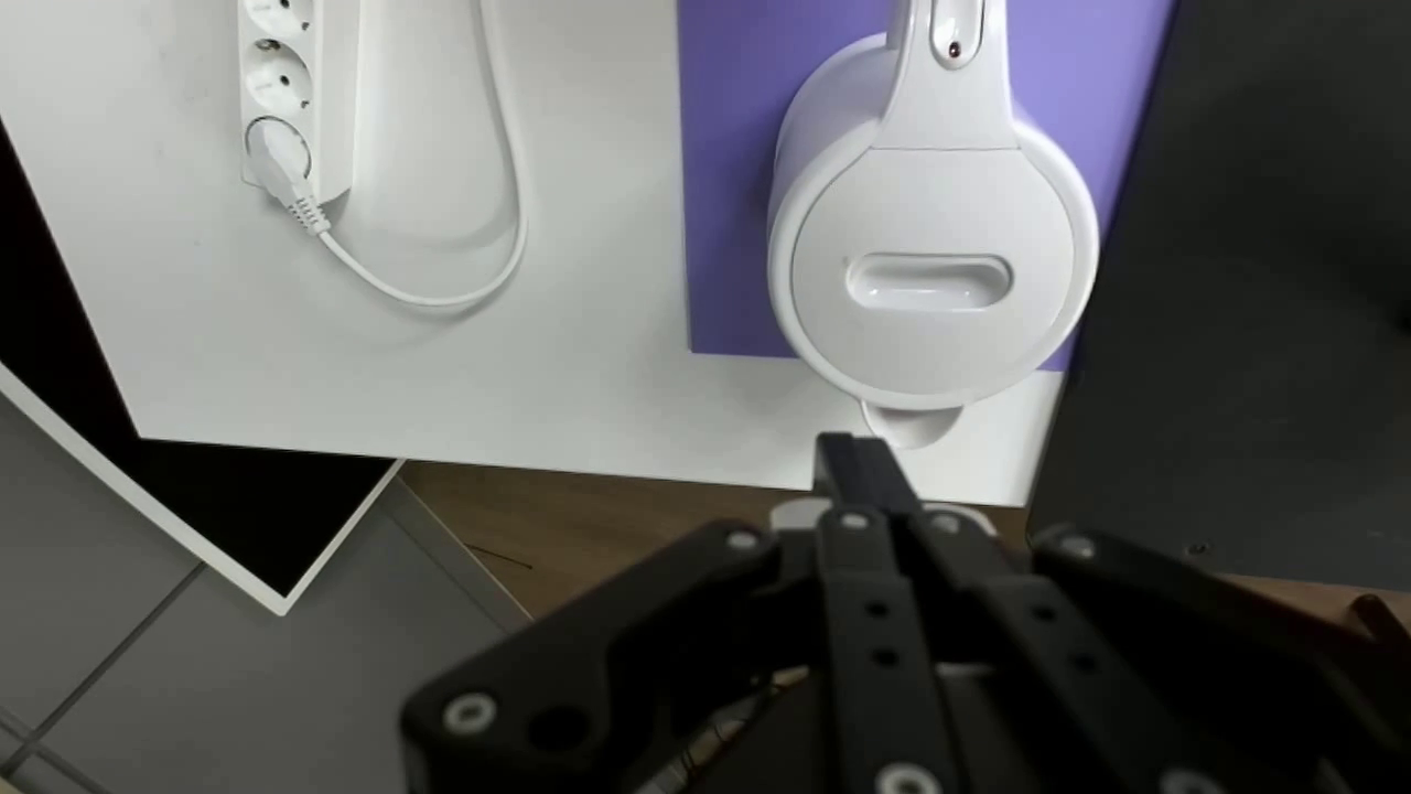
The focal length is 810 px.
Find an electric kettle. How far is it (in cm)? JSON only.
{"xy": [937, 204], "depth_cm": 28.6}
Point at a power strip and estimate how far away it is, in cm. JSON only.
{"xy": [341, 99], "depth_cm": 46.6}
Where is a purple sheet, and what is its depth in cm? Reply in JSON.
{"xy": [723, 231], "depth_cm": 49.2}
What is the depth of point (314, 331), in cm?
57.0
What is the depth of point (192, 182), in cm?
52.3
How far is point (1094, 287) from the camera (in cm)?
47.6
